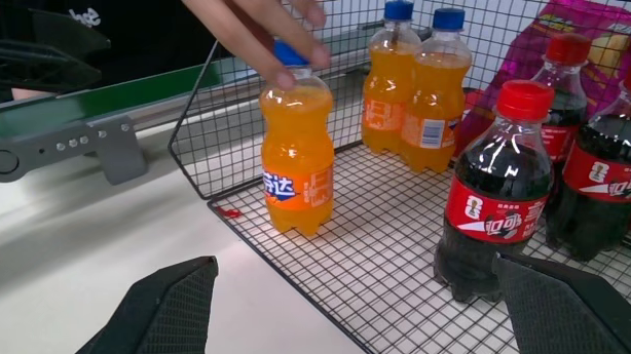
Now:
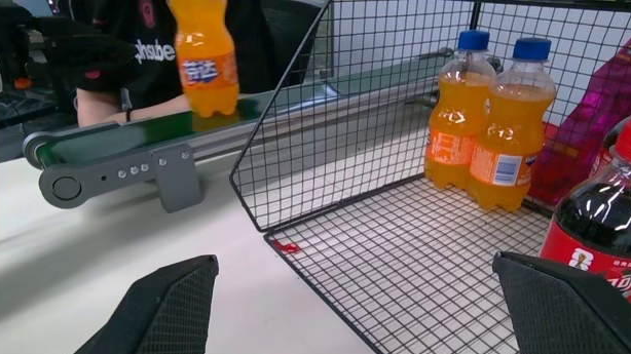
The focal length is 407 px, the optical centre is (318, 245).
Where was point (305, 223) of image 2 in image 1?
[247, 190]
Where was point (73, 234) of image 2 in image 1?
[16, 209]
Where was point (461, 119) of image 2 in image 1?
[392, 87]
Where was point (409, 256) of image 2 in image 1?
[345, 217]
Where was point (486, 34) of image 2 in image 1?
[410, 4]
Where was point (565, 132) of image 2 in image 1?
[484, 98]
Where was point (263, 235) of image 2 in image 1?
[207, 202]
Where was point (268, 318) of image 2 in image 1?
hidden
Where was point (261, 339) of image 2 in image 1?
hidden
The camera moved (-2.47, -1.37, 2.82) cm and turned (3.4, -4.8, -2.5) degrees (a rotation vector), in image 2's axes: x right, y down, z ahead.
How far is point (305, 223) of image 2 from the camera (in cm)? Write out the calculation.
Match in image 1: (247, 190)
Lens distortion: small
With the camera's turn undone = (247, 190) rotated by (-3.4, 4.8, 2.5) degrees = (284, 213)
Shift in x = 284 - 305 = -21 px
Pixels from centre = 284 - 318 = -34 px
Depth = (focal length × move right - pixels from centre × move ahead) / shift = (407 × (-2.47) - (-34) × 2.82) / (-21) = (-1005.29 - (-95.88)) / (-21) = -909.41 / (-21) = 43.3 cm
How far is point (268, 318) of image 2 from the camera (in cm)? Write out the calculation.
Match in image 1: hidden, so can't triangulate
Depth ≈ 32.5 cm
